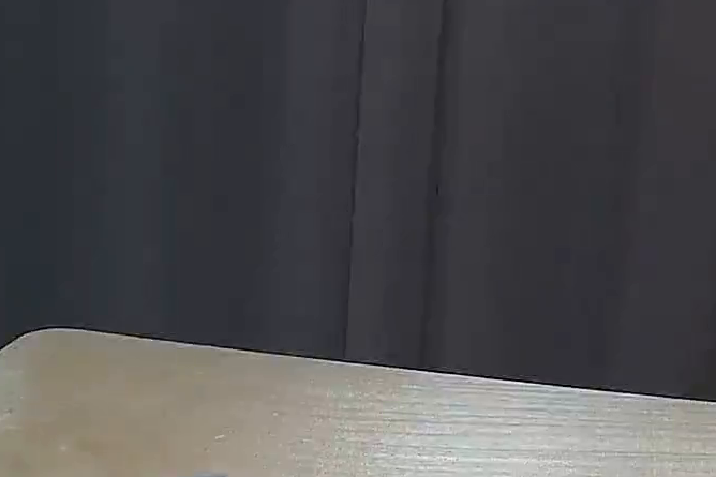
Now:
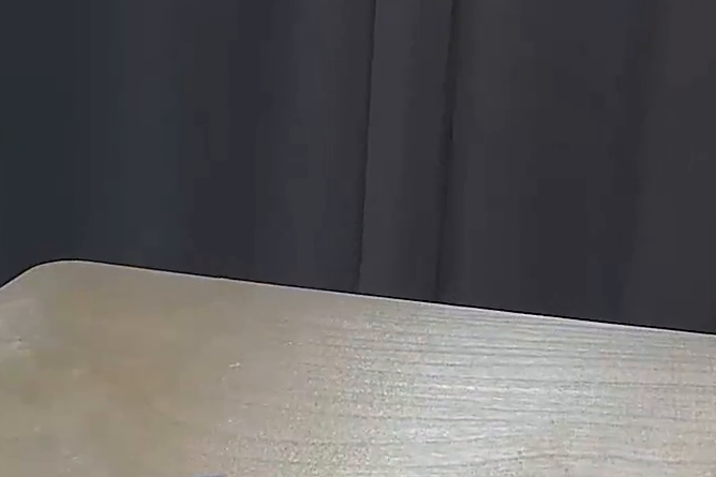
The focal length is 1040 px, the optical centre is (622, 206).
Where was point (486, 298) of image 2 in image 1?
[471, 350]
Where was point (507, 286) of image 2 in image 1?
[493, 338]
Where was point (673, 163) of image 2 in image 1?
[657, 216]
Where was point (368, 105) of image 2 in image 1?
[354, 160]
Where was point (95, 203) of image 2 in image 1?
[83, 256]
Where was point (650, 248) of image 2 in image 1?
[634, 300]
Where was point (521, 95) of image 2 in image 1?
[506, 150]
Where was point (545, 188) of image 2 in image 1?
[530, 241]
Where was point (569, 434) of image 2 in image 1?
out of view
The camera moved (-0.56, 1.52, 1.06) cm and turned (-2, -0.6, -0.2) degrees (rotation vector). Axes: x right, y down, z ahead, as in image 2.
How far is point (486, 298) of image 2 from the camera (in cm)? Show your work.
In image 1: (471, 350)
Lens distortion: small
Without the rotation = (471, 350) rotated by (2, 0.6, 0.2) degrees = (482, 312)
Shift in y = 312 − 298 = 14 px
Pixels from centre = 312 − 206 = 106 px
Depth = (focal length × move down − pixels from centre × move ahead) ÷ shift = (1040 × 1.52 − 106 × 1.06) ÷ 14 = (1580.8 − 112.36) ÷ 14 = 1468.44 ÷ 14 = 104.9 cm
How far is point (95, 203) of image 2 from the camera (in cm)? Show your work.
In image 1: (83, 256)
Lens distortion: too large to triangulate
Depth ≈ 101.1 cm
